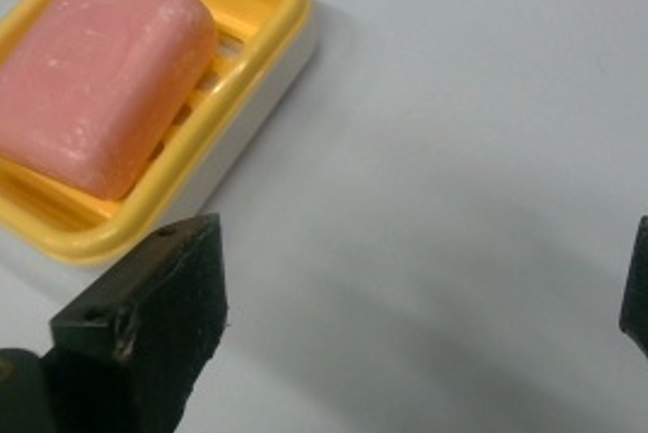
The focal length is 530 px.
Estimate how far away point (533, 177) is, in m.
0.193
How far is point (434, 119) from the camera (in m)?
0.203
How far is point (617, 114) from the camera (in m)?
0.201
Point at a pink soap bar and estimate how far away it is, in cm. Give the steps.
Pixel: (76, 107)
Endpoints: (27, 32), (171, 121)
Span in the image = √((171 − 27)² + (121 − 32)²) = 169 px
Actual span ≈ 5.6 cm
Distance from the camera = focal length × actual span ÷ span in the image = 530 × 5.6 ÷ 169 = 17.6 cm
